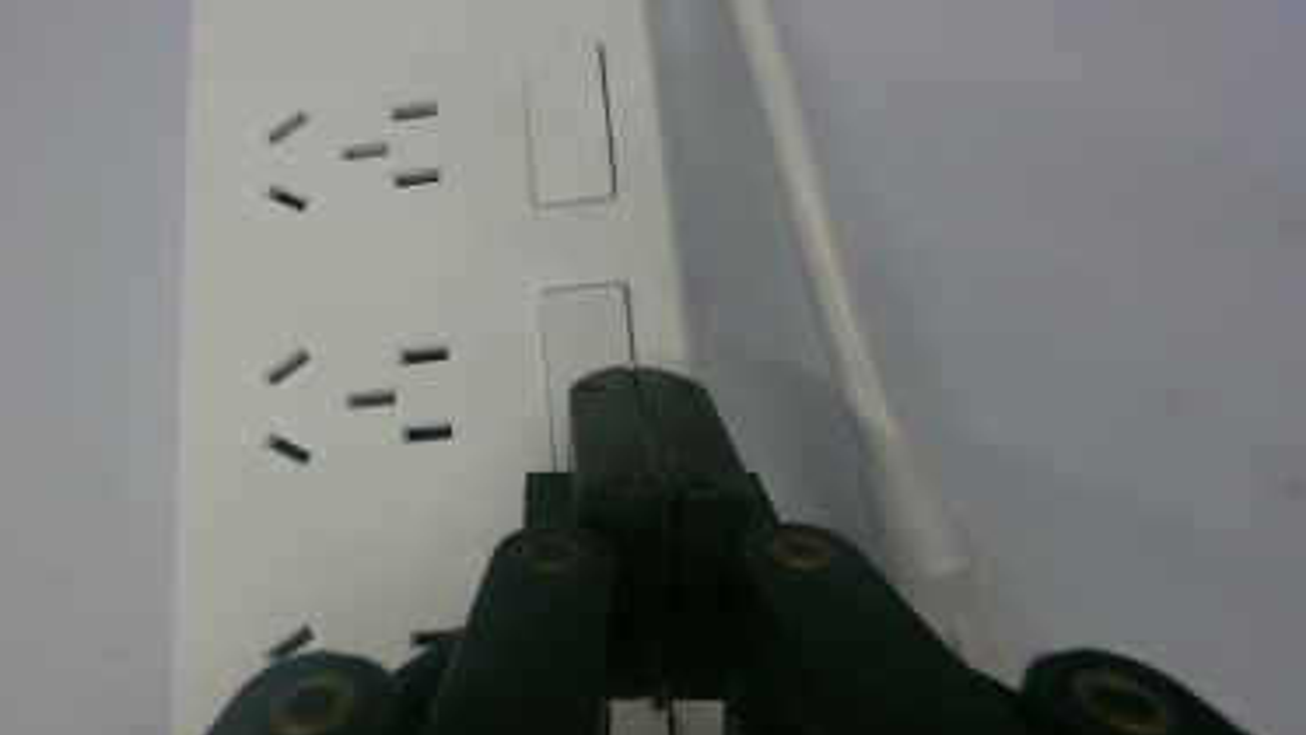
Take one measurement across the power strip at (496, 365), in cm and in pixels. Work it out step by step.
Actual size ≈ 8.3 cm
Endpoints: (183, 365), (684, 365)
Apparent size = 684 - 183 = 501 px
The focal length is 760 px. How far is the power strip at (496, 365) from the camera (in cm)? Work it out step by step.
Distance from the camera = focal length * actual size / apparent size = 760 * 8.3 / 501 = 12.6 cm
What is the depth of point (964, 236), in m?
0.138
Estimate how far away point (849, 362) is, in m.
0.111
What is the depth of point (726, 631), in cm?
7.6
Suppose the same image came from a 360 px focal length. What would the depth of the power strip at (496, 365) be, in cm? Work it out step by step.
Distance from the camera = focal length * actual size / apparent size = 360 * 8.3 / 501 = 6.0 cm
